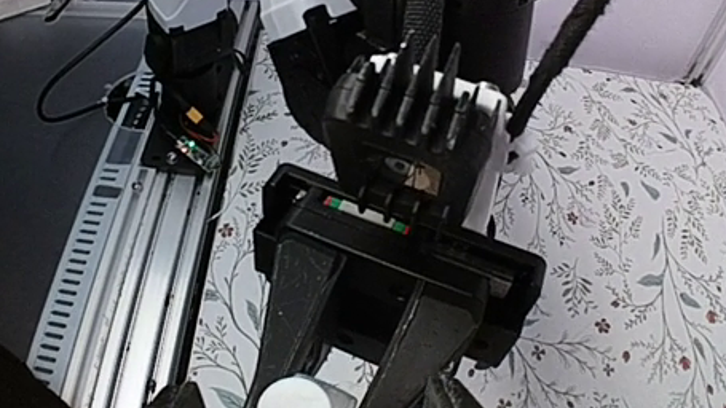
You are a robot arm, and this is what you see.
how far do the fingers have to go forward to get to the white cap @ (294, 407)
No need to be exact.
I'd say 0.01 m.
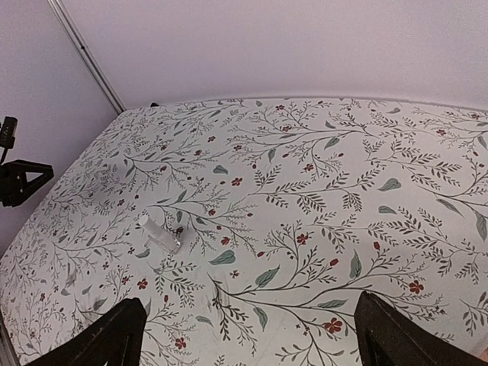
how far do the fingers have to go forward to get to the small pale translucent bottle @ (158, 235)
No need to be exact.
I'd say 0.19 m.
